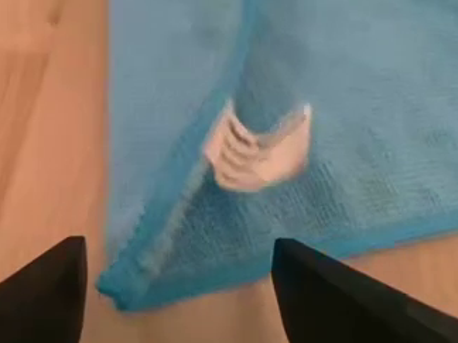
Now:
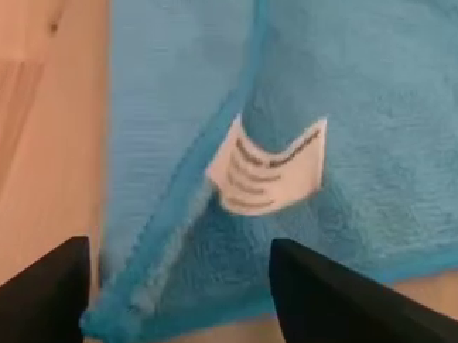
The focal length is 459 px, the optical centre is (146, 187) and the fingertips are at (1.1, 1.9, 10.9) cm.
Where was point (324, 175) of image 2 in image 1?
[311, 155]
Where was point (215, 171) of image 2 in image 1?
[210, 152]
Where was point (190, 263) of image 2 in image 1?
[188, 234]
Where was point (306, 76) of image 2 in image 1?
[294, 63]
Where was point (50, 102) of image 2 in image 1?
[55, 90]
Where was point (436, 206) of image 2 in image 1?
[414, 181]
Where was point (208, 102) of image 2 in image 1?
[201, 88]
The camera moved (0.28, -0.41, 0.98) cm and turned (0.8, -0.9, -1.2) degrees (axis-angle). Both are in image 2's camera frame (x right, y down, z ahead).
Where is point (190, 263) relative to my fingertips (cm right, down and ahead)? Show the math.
Same point in image 1: (188, 234)
Lens distortion: small
Without the rotation = (188, 234) rotated by (-0.8, 0.9, 1.2) degrees = (194, 242)
Parallax in y = 242 − 263 = -21 px
Pixels from centre = 242 − 187 = 55 px
Depth = (focal length × move down − pixels from centre × move ahead) / parallax = (459 × (-0.41) − 55 × 0.98) / (-21) = (-188.19 − 53.9) / (-21) = -242.09 / (-21) = 11.5 cm
Right of the camera = (x − centre x) × depth / focal length = (190 − 146) × 11.5 / 459 = 1.1 cm
Down from the camera = (y − centre y) × depth / focal length = (263 − 187) × 11.5 / 459 = 1.9 cm
Offset = (right, down, depth) − fingertips = (1.1, 1.9, 11.5) − (1.1, 1.9, 10.9) = (0.0, 0.0, 0.6) cm
Between the fingers? maybe
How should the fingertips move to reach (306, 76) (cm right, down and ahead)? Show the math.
Same point in image 1: (294, 63)
Lens distortion: small
Without the rotation = (294, 63) rotated by (-0.8, 0.9, 1.2) degrees = (304, 72)
Parallax in y = 72 − 76 = -4 px, too small to triangulate
Depth by eye ≈ 13.6 cm
Right of the camera = (x − centre x) × depth / focal length = (306 − 146) × 13.6 / 459 = 4.7 cm
Down from the camera = (y − centre y) × depth / focal length = (76 − 187) × 13.6 / 459 = -3.3 cm
Offset = (right, down, depth) − fingertips = (4.7, -3.3, 13.6) − (1.1, 1.9, 10.9) = (3.6, -5.2, 2.7) cm
Between the fingers? no
